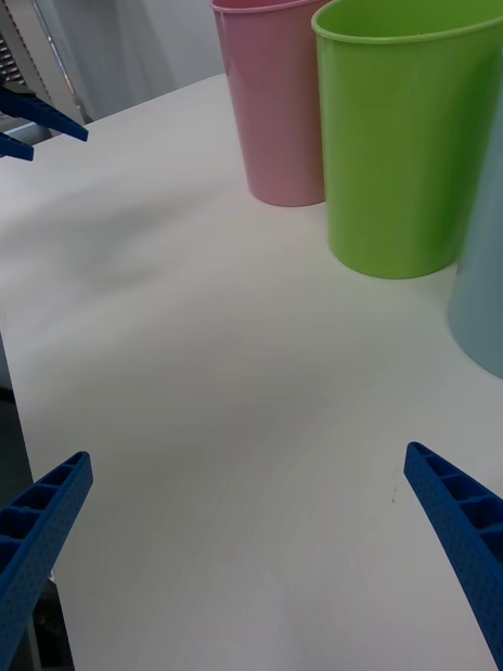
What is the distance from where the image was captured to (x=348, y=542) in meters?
0.288

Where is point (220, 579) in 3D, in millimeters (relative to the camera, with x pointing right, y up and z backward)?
(-21, -165, -285)

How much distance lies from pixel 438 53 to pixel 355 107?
0.069 metres

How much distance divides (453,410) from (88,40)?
2.349 metres

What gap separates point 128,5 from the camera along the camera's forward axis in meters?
1.329

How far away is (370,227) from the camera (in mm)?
411

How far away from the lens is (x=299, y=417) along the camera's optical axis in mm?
357

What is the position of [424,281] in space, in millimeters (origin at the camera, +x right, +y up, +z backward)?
(176, 55, -436)

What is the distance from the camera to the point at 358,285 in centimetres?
44.8

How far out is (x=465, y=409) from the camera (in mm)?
338

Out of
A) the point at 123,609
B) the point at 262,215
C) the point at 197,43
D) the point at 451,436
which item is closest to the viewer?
the point at 123,609

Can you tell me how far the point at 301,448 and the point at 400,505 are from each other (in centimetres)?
8.2

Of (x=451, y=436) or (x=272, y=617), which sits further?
(x=451, y=436)

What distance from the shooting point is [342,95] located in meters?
0.340

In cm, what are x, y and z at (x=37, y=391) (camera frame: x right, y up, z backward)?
(-21.4, -5.6, -42.0)

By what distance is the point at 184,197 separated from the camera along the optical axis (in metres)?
0.619

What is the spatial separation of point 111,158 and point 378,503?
0.708 meters

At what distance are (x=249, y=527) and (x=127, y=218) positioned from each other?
465mm

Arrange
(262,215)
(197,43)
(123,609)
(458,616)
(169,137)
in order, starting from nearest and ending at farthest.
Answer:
1. (458,616)
2. (123,609)
3. (262,215)
4. (169,137)
5. (197,43)

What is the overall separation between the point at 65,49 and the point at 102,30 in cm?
112.1

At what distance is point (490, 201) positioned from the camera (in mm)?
284

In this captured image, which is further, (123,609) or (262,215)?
(262,215)

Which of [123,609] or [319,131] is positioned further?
[319,131]
